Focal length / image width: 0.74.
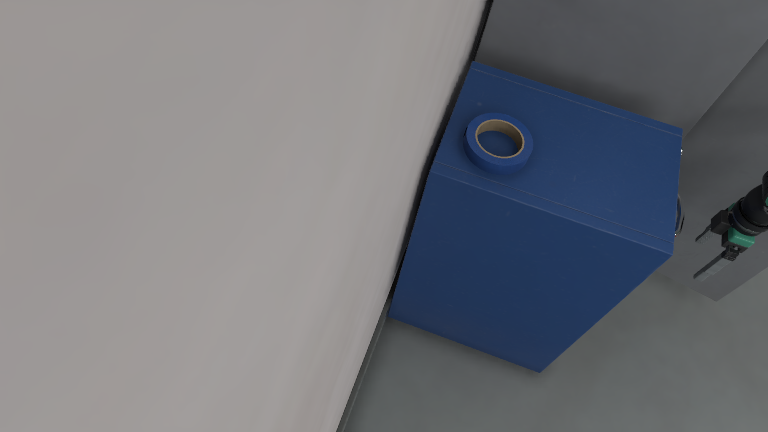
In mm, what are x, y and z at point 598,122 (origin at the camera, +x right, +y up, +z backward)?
(382, 167, -1025)

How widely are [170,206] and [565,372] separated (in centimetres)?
144.5

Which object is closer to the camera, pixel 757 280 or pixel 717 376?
pixel 717 376

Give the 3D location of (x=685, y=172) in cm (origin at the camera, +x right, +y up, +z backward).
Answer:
(65.6, 9.5, -125.1)

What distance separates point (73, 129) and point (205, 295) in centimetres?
8.4

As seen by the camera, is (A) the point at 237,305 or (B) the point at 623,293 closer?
(A) the point at 237,305

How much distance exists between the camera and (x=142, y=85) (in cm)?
9.6

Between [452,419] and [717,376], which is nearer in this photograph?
[452,419]

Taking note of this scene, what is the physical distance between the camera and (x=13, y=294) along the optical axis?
0.083 m

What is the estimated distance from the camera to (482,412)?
4.425 ft

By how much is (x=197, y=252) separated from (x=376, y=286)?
72.3cm

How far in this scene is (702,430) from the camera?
54.39 inches

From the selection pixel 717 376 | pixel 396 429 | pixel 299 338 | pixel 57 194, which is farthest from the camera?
pixel 717 376

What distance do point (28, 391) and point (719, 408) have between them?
5.414 feet

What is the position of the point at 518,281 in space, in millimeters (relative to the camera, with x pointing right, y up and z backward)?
(259, -126, -1105)

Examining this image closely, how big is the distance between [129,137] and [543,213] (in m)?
0.871

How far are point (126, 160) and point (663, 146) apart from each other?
3.488 ft

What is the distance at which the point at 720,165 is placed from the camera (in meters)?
1.195

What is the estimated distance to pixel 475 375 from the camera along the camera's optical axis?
1.394 metres

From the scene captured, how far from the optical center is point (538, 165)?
3.141 feet

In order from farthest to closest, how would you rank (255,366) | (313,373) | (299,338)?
(313,373) → (299,338) → (255,366)

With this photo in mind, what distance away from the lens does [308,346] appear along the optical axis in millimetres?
387

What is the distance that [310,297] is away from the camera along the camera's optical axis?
0.328 meters
